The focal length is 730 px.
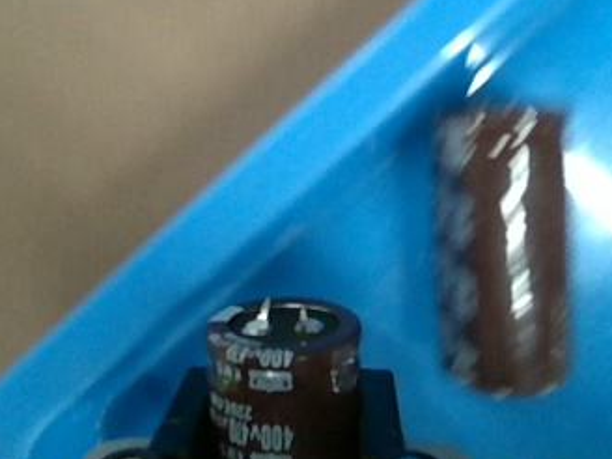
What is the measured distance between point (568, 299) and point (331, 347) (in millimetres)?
57

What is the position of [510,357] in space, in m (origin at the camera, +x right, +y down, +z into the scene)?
(0.044, 0.027, 0.155)

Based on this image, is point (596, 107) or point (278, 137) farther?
point (596, 107)

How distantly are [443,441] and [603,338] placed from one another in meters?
0.05

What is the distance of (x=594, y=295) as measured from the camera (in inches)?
7.26

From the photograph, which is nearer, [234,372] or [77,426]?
[234,372]

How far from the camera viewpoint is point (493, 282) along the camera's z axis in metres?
0.15

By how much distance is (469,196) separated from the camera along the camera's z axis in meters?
0.15

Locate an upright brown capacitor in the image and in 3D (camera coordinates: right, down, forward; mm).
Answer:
(278, 428), at (-5, 35, 134)

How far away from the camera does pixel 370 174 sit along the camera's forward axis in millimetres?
174

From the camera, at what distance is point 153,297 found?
0.15 m

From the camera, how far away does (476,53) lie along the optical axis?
14.8 cm

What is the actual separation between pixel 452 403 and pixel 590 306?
4.3cm

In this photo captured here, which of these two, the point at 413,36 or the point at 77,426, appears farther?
the point at 77,426

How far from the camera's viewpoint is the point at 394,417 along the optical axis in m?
0.14

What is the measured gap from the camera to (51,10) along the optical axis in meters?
0.17

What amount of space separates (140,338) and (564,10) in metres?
0.12

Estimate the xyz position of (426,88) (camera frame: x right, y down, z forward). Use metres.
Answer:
(0.025, -0.029, 0.147)
